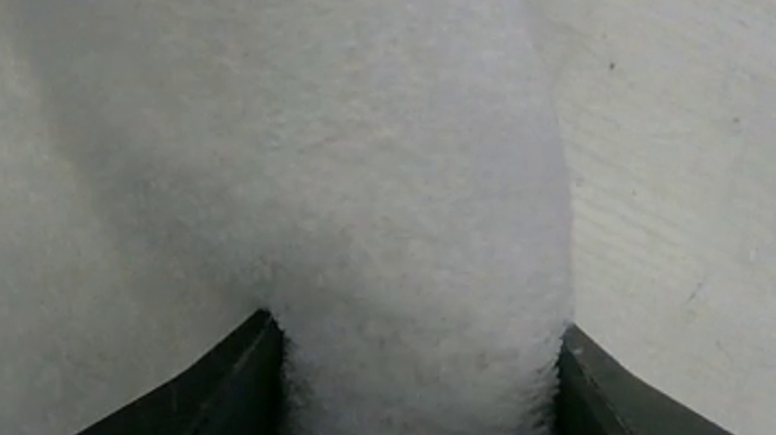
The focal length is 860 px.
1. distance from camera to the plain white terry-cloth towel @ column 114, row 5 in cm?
17.5
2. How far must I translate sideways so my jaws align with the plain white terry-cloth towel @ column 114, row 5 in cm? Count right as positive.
-6.1
